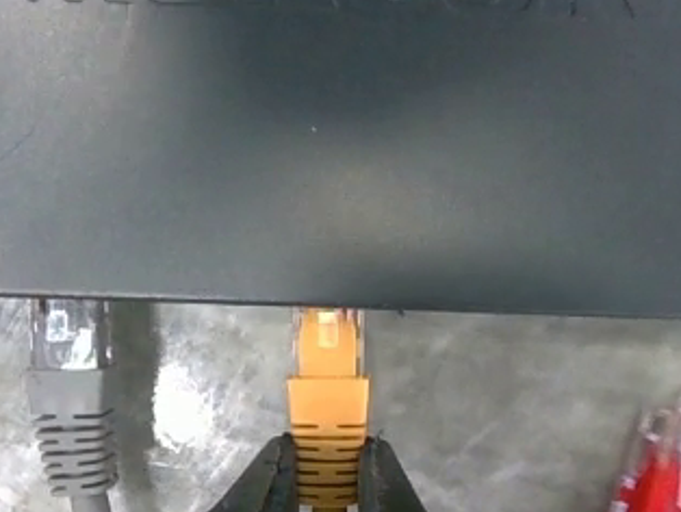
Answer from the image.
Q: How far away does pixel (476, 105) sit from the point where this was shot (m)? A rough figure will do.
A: 0.13 m
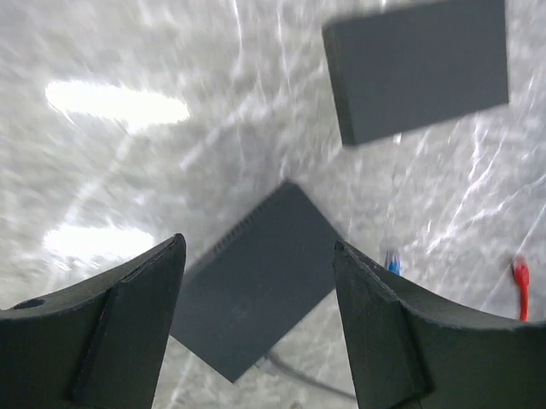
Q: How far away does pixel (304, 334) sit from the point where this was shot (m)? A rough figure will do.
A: 0.33 m
